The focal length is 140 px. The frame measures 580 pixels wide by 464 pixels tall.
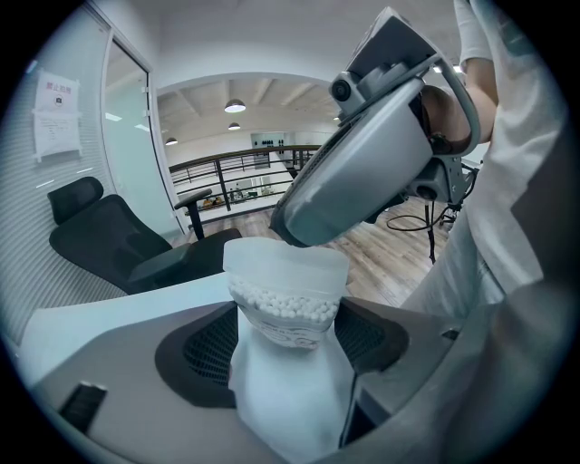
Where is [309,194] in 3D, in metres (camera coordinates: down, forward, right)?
(-0.019, 0.066, 0.010)

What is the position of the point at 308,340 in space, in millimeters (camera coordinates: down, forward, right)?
(78, 82, 14)

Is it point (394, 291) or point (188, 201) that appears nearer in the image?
point (188, 201)

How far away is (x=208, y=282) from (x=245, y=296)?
126mm

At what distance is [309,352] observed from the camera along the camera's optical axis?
9.9 centimetres

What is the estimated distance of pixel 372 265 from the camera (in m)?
1.163

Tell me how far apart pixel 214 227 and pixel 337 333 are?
220.8 cm

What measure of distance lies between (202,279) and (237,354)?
0.114 m

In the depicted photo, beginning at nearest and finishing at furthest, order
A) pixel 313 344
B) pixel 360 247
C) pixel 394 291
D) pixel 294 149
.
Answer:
pixel 313 344 < pixel 394 291 < pixel 360 247 < pixel 294 149

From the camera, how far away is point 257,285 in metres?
0.081

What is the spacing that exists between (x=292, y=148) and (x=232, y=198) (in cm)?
138.9

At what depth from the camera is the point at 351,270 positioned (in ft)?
3.770

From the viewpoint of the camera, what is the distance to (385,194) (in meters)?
0.063

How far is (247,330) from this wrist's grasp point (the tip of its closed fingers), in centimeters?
6.9

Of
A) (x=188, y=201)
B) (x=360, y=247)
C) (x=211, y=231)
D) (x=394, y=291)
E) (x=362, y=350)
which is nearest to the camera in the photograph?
(x=362, y=350)

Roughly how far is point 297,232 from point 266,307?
1.77 inches

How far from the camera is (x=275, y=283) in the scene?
3.17 inches

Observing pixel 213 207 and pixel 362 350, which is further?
pixel 213 207

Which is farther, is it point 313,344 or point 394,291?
point 394,291

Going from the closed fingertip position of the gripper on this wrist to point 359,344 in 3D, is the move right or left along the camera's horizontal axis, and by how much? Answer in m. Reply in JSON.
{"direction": "right", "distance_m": 0.022}

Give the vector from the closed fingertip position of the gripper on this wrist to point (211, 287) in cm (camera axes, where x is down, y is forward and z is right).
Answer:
(2.0, 4.8, -11.0)

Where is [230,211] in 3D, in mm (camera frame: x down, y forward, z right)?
(-350, 2183, -988)

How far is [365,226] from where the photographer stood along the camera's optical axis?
171.3 cm

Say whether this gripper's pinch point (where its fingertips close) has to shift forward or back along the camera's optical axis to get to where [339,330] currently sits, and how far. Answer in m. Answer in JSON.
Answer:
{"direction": "back", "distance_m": 0.048}

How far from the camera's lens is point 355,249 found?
4.473 feet

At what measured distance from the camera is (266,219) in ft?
6.604
